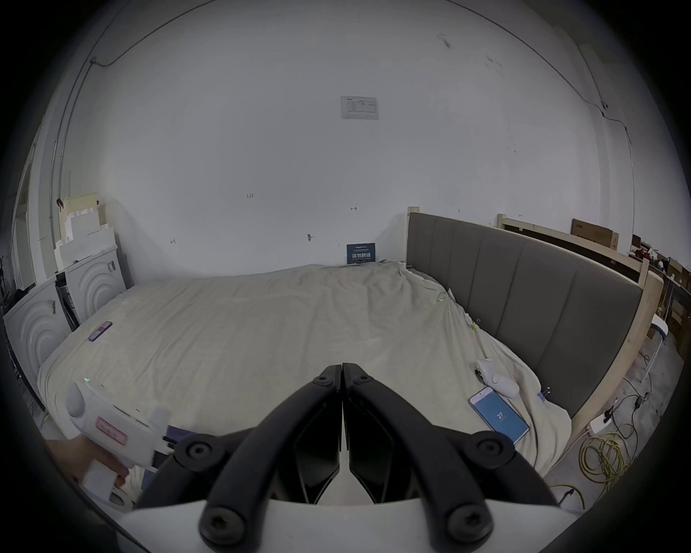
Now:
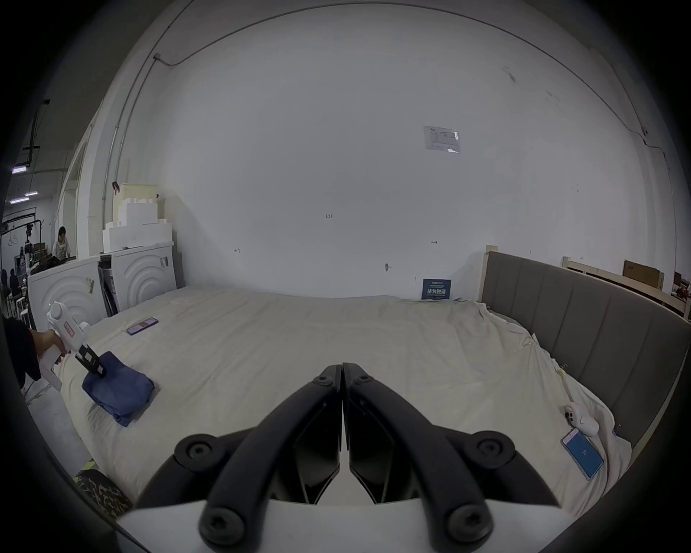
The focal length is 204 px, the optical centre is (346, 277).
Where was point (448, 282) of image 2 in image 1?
[372, 245]
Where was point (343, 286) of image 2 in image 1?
[271, 261]
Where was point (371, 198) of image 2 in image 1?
[288, 173]
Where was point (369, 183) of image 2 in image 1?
[285, 159]
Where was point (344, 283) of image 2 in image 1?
[271, 258]
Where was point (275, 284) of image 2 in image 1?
[211, 268]
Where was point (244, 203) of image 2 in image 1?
[173, 195]
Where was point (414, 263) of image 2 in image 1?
[336, 231]
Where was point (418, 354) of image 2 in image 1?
[324, 316]
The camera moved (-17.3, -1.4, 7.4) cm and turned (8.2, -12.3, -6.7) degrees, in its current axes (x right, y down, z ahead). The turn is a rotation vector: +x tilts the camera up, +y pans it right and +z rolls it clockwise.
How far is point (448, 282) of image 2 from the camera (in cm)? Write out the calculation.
In image 1: (372, 245)
Lens distortion: too large to triangulate
Depth by eye ~ 113.2 cm
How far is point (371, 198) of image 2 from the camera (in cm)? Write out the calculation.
In image 1: (288, 173)
Lens distortion: too large to triangulate
Depth by eye ~ 108.9 cm
